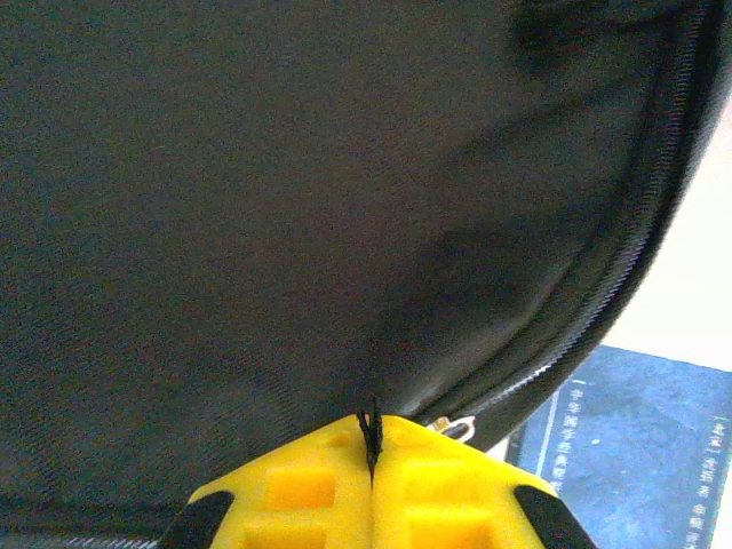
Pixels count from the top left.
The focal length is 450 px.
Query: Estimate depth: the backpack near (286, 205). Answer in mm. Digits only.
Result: 155
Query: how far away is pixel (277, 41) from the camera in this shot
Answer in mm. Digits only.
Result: 157
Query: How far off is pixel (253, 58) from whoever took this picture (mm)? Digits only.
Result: 156
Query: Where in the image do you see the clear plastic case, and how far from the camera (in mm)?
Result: Not in this picture
